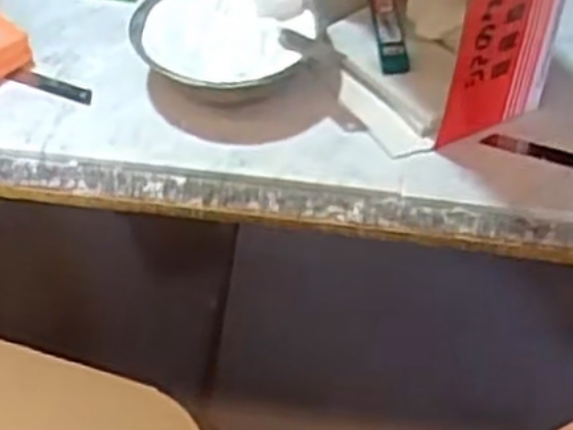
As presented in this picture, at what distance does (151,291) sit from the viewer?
147.2cm

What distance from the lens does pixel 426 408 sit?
1.392 m

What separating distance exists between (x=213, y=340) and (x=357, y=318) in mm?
253

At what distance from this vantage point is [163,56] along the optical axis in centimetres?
79.8

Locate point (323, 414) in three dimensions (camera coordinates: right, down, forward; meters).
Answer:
(0.052, 0.283, 1.361)

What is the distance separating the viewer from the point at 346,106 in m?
0.838

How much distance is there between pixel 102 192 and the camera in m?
0.795

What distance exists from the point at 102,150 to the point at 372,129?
22.7 centimetres

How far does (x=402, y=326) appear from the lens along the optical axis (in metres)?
1.332

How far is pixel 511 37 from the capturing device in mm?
749

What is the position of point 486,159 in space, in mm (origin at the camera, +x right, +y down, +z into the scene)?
(166, -46, 802)

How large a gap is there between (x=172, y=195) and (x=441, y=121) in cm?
23.0

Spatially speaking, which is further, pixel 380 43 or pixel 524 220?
pixel 380 43

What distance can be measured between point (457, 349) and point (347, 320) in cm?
16.0

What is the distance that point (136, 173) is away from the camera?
79.0 cm

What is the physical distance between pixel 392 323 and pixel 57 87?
2.124 ft

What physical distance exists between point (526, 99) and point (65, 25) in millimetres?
432

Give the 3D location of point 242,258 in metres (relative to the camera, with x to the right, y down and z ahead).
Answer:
(-0.058, 0.058, 1.283)

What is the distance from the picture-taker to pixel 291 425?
132.9cm
